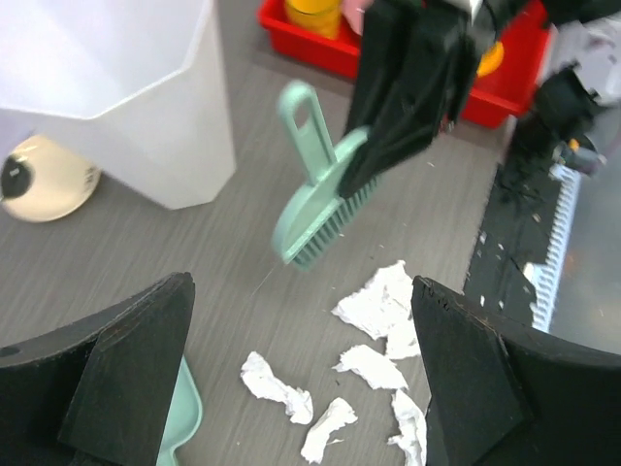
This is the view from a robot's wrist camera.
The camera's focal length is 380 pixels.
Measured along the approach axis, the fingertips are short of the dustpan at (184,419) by 0.05 m.
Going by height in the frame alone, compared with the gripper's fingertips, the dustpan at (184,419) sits lower.
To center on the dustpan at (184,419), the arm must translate left.
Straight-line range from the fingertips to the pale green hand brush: 0.12 m.
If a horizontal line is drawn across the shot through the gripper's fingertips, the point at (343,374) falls below it.
